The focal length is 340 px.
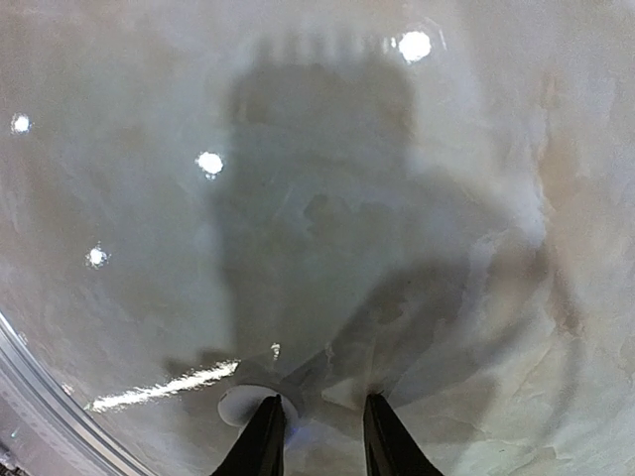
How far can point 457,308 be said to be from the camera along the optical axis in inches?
3.00

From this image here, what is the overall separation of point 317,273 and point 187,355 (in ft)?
0.175

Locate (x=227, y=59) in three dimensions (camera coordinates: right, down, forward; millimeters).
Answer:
(-18, -36, 61)

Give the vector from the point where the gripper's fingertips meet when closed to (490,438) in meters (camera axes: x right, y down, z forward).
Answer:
(0.061, 0.020, 0.003)

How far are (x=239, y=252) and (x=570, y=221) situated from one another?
3.08 inches

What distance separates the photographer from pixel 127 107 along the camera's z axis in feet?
0.220

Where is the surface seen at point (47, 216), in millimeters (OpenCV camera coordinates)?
(-87, -6, 84)

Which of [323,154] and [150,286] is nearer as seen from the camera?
[323,154]

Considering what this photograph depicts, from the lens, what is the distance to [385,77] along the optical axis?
0.192 ft

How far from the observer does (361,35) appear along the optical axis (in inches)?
2.19

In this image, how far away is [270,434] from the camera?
72 millimetres

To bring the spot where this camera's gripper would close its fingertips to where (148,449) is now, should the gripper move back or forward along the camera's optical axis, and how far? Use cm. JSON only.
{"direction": "forward", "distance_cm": 4.1}

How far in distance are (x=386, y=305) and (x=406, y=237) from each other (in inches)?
0.71

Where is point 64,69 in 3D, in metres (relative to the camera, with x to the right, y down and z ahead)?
(-0.067, -0.044, 0.064)

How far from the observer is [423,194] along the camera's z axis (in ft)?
0.219

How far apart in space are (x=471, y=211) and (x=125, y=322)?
10.5 cm

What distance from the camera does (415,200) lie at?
0.067 meters

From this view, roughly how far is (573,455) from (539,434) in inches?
1.57

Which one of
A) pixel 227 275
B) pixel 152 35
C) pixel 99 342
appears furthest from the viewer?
pixel 99 342

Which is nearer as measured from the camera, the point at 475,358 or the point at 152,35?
the point at 152,35

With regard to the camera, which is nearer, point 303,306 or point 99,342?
point 303,306

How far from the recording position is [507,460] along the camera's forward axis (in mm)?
102

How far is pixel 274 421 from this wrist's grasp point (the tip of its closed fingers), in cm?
1.9

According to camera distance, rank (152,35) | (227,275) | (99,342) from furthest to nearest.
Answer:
(99,342)
(227,275)
(152,35)

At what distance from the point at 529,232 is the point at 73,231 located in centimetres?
12.3

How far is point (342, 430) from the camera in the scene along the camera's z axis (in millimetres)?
101

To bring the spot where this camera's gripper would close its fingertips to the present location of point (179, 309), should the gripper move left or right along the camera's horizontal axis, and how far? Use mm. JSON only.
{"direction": "left", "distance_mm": 41}
